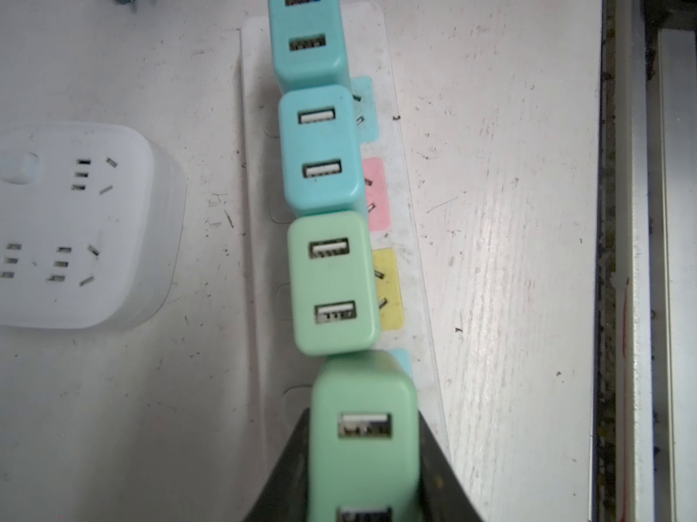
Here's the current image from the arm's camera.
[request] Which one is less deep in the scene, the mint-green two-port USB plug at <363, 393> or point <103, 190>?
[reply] mint-green two-port USB plug at <363, 393>
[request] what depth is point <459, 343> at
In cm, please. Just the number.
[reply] 15.4
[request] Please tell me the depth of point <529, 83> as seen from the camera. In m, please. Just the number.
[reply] 0.173
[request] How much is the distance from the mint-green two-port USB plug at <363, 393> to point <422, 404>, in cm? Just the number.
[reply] 6.7
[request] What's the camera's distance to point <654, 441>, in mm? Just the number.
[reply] 143
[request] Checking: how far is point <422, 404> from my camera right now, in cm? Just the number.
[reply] 12.4
